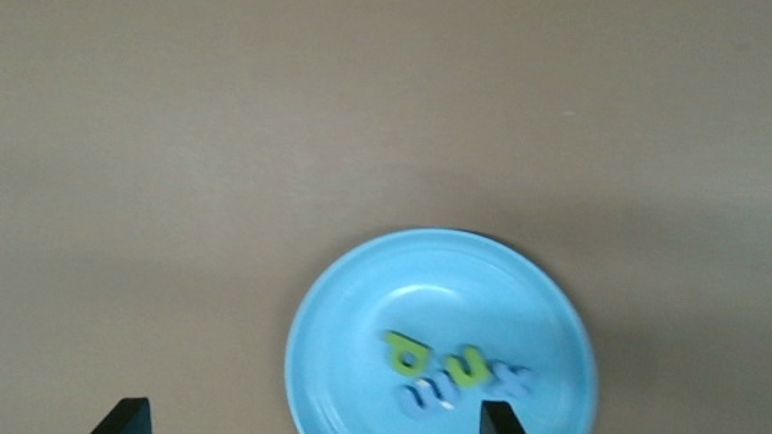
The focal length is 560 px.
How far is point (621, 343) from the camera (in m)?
0.37
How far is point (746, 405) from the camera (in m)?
0.35
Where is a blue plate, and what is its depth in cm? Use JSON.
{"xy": [389, 384], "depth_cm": 39.2}
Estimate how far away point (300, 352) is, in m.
0.39
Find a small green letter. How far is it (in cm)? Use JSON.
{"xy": [408, 352], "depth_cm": 38.7}
